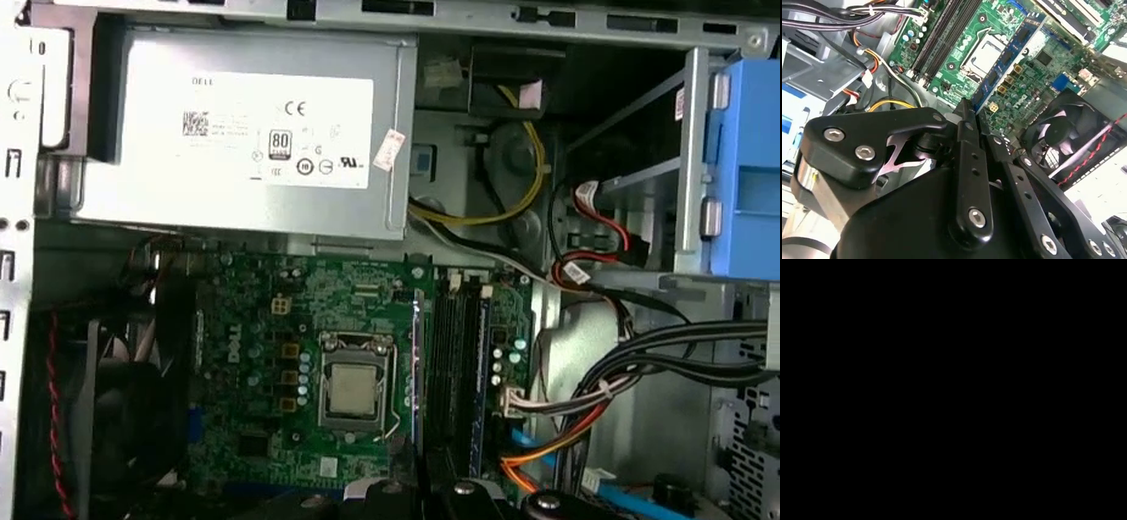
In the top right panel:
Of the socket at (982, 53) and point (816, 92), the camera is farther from the socket at (982, 53).
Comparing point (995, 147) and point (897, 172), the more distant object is point (897, 172).
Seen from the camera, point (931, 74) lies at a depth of 310 millimetres.
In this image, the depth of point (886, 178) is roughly 235 millimetres.
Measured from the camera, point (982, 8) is 271 millimetres away.
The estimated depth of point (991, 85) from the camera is 157 millimetres.
